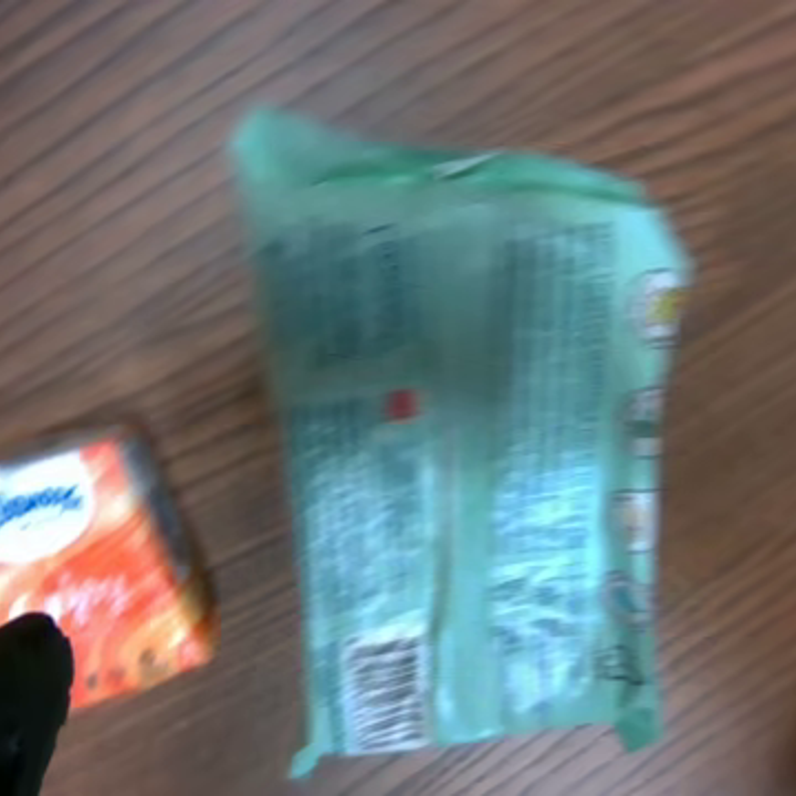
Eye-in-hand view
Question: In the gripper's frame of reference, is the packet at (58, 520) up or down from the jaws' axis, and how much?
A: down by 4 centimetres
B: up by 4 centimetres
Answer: A

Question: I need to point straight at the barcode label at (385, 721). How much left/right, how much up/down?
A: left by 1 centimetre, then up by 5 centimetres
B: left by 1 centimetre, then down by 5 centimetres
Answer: B

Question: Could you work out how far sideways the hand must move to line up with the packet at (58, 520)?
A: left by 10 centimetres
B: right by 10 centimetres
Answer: A

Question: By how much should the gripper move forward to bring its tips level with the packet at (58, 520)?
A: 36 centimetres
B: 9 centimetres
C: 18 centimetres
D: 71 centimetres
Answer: B

